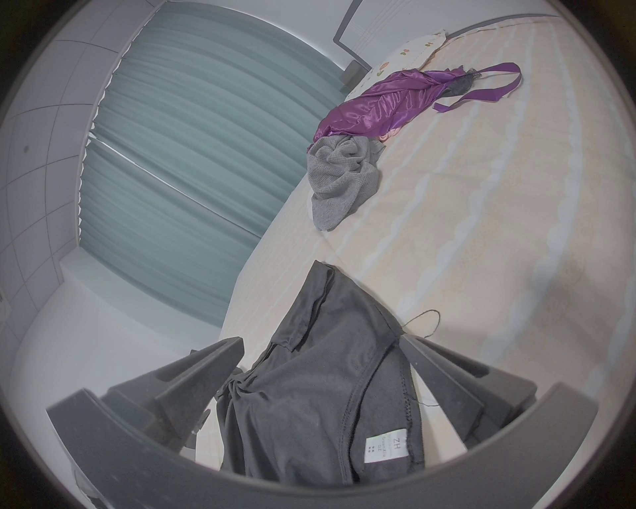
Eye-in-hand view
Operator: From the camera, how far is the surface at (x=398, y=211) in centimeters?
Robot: about 20.2cm
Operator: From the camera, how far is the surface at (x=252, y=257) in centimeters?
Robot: about 122.6cm
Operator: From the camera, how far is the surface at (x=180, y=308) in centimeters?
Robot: about 192.8cm
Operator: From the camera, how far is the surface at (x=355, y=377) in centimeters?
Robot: about 13.6cm
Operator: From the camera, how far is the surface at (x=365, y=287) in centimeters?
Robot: about 19.3cm
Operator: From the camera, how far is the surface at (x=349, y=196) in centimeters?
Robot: about 27.7cm
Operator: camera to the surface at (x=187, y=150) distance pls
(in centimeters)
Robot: about 111.0cm
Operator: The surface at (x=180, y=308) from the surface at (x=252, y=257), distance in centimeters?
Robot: about 173.6cm
